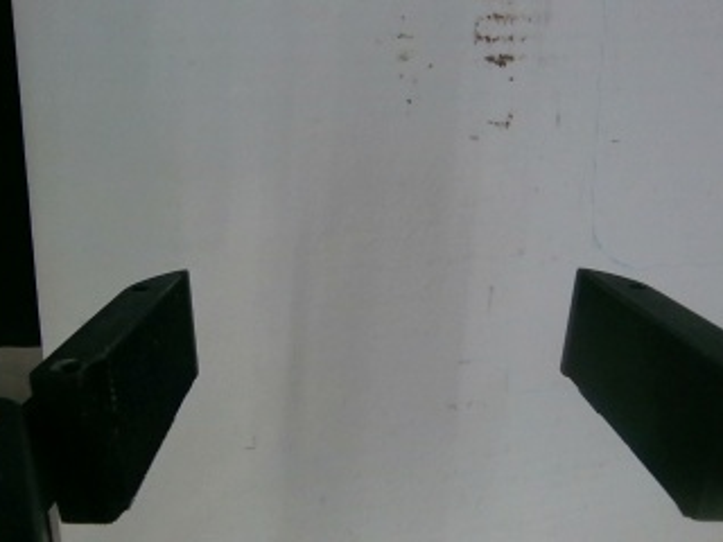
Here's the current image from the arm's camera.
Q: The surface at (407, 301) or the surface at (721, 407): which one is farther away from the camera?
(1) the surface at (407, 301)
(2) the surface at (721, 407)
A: (1) the surface at (407, 301)
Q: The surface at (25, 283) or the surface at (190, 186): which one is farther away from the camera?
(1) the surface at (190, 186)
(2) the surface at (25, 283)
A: (2) the surface at (25, 283)
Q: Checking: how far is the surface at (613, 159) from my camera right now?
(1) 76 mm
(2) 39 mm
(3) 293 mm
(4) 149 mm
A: (3) 293 mm
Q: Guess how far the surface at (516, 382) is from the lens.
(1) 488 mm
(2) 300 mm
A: (2) 300 mm
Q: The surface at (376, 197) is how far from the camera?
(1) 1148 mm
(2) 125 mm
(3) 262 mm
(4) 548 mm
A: (3) 262 mm
